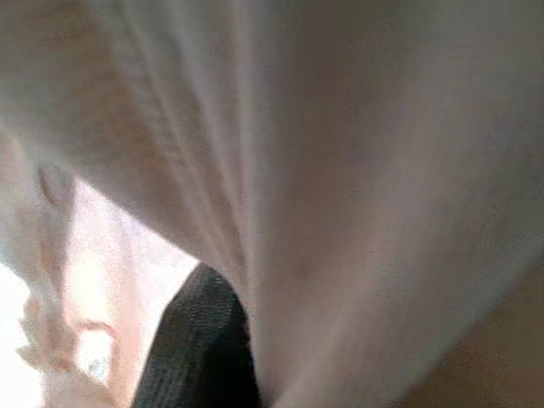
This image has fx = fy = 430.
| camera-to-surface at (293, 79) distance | 0.078 metres |
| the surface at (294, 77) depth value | 0.078 metres |
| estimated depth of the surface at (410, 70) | 0.074 metres |
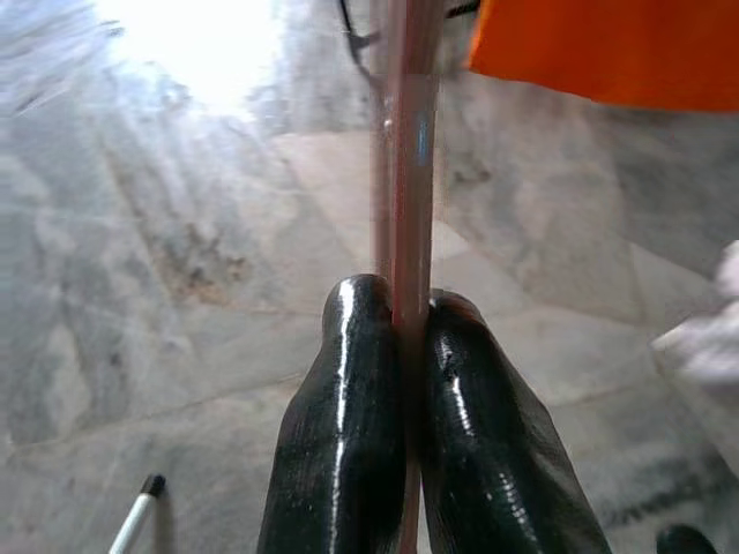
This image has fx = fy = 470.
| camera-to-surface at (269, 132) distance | 0.905 metres |
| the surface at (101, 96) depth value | 1.001 metres |
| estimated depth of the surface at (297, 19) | 1.039 metres |
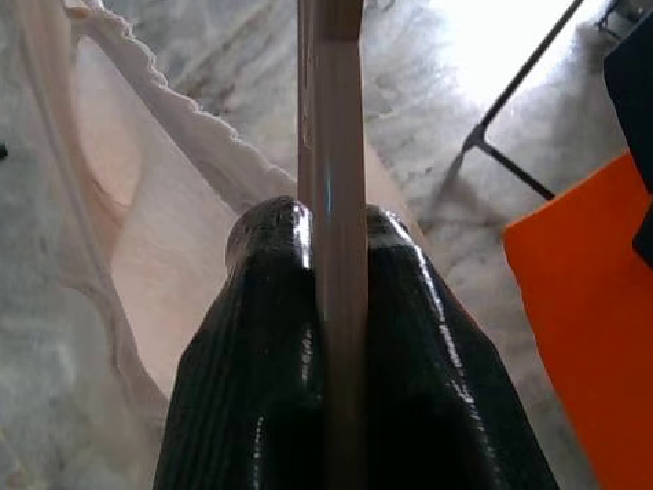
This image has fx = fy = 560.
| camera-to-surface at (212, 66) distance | 1.094 metres |
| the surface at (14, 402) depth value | 0.748 metres |
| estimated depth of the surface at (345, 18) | 0.068 metres |
